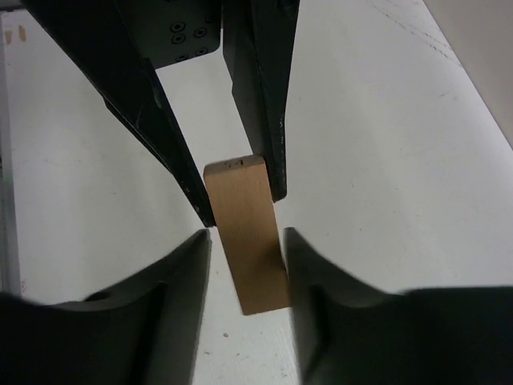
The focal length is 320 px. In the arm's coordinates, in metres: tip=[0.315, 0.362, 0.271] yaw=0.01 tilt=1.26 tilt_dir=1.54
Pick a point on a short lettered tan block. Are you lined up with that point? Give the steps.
Short lettered tan block: at (236, 182)
Where the gripper would land if it went straight down: (247, 235)
Gap right in the image ≈ -0.007 m
Gap up in the image ≈ 0.013 m
Image right, in the arm's axes = (cos(yaw), sin(yaw)) = (cos(0.01), sin(0.01)) = (1.000, 0.010)
Image up, in the arm's axes = (-sin(yaw), cos(yaw)) = (-0.010, 1.000)
Move = gap right × image right + gap up × image up = -0.007 × (1.000, 0.010) + 0.013 × (-0.010, 1.000) = (-0.007, 0.013) m
Goal = tip + move = (0.315, 0.362) + (-0.007, 0.013) = (0.308, 0.375) m
Distance to move = √((-0.007)² + 0.013²) = 0.015 m
Lined up (within 0.02 m)? 0.015 < 0.02, so yes
